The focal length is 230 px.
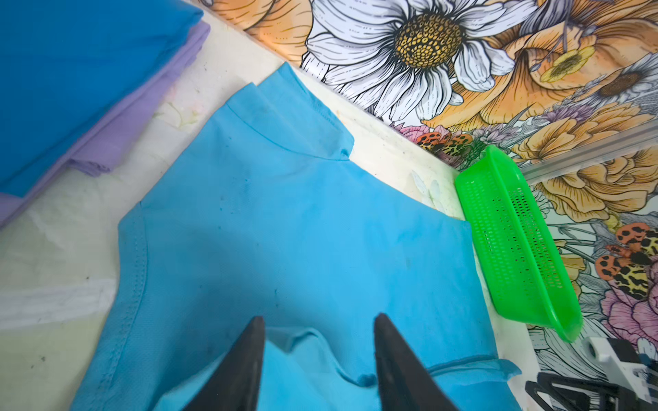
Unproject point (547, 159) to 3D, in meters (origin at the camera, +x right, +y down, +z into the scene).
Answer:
(0.623, -0.097, 0.632)

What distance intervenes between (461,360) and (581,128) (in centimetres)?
56.9

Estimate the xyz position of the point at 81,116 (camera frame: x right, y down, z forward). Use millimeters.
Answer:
(-143, -45, 138)

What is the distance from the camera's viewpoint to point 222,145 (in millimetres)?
220

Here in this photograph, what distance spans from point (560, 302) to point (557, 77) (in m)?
0.463

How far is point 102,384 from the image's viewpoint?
0.131m

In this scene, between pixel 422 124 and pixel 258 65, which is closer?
pixel 258 65

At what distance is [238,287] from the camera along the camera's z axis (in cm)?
19.1

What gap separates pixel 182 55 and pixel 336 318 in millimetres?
274

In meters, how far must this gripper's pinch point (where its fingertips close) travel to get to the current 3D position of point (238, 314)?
0.118

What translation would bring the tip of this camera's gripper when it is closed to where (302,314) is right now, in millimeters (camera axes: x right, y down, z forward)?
(-16, 52, 123)

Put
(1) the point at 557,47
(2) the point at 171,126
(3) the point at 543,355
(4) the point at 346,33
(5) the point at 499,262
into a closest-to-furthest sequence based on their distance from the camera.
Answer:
(2) the point at 171,126, (4) the point at 346,33, (1) the point at 557,47, (5) the point at 499,262, (3) the point at 543,355

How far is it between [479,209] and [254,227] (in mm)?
500

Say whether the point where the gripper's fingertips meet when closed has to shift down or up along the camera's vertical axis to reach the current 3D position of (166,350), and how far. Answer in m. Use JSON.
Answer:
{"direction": "down", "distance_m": 0.044}

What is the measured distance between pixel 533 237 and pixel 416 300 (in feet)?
1.591

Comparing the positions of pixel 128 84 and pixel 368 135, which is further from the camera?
pixel 368 135

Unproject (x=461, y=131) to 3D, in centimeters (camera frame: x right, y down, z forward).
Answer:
(32.1, -14.1, 52.6)

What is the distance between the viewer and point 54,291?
0.438 ft

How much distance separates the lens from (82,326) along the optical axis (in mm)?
136

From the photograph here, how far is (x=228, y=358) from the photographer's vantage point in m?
0.071

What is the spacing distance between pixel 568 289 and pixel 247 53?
800mm

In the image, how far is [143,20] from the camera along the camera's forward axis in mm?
169

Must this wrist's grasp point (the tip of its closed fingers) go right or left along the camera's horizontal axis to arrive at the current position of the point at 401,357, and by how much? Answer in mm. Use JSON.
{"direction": "right", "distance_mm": 25}

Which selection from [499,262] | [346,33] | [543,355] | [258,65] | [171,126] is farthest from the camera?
[543,355]

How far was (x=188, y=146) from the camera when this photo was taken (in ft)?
0.663

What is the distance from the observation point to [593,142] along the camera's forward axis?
568mm

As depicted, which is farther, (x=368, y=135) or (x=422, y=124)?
(x=422, y=124)
